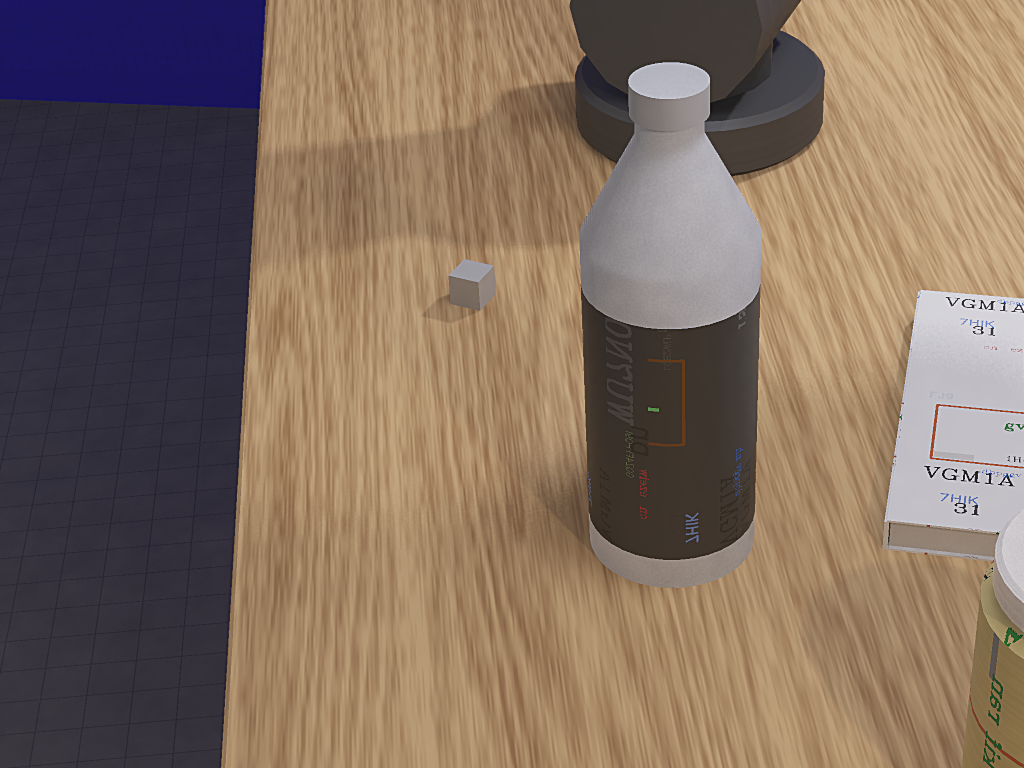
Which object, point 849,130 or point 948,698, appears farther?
point 849,130

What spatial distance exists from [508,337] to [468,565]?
6.83 inches

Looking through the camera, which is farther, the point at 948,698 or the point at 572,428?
the point at 572,428

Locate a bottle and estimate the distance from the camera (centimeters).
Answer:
[671, 345], 76.9 centimeters

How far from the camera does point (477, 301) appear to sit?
3.332ft

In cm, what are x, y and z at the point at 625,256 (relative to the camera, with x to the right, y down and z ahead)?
(4.2, -4.8, 75.7)

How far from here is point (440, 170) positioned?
1.14m

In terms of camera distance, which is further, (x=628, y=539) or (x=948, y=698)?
(x=628, y=539)

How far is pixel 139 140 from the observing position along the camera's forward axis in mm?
3215

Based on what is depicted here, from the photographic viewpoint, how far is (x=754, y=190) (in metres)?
1.10

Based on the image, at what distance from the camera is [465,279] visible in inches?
39.82

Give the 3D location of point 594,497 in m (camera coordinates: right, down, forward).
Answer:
(0.034, 0.047, 0.839)

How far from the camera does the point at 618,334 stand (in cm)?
77.5

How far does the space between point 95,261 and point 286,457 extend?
206.1 centimetres

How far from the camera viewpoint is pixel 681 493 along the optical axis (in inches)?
31.87

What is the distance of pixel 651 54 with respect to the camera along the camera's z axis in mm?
1092

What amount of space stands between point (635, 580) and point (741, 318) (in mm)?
130

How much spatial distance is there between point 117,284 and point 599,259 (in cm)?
217.8
